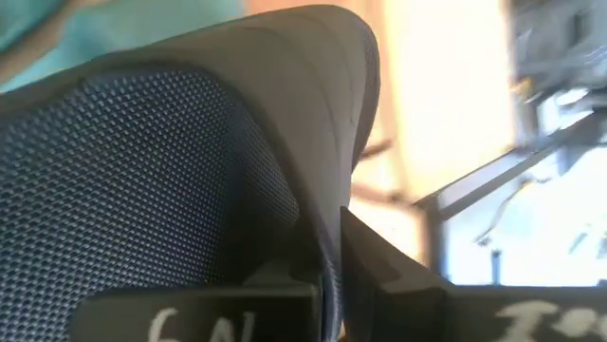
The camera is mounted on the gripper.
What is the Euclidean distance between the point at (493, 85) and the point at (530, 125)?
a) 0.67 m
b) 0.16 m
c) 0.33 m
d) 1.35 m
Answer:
a)
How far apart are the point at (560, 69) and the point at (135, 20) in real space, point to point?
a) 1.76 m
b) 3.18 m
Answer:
b)
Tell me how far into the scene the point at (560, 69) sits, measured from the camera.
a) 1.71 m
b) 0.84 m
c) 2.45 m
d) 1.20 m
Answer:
c)
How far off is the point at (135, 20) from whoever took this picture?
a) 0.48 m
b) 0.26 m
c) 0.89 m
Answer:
b)
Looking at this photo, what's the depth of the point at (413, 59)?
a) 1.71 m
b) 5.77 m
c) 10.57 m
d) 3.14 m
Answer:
a)
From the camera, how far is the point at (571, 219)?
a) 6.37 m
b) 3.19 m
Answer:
b)
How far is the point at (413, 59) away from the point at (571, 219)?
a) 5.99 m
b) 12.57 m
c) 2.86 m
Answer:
c)
